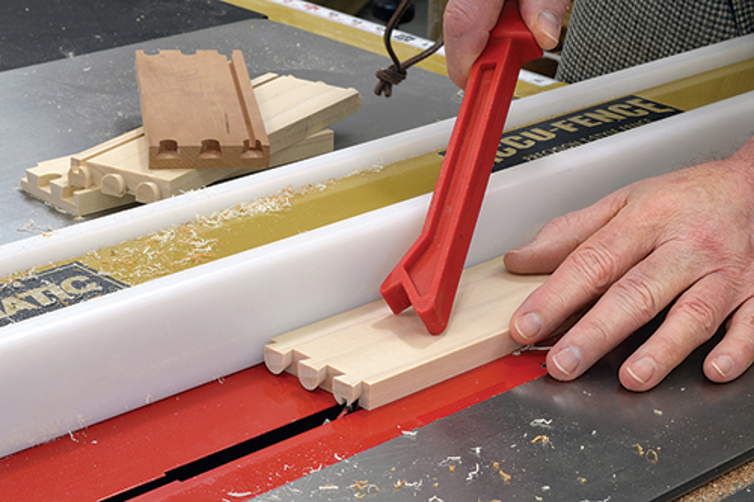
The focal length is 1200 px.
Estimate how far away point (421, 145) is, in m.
0.740
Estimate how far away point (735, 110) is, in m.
0.775
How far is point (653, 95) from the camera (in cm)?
83.5
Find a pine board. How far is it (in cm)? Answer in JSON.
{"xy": [403, 342], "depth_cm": 61.0}
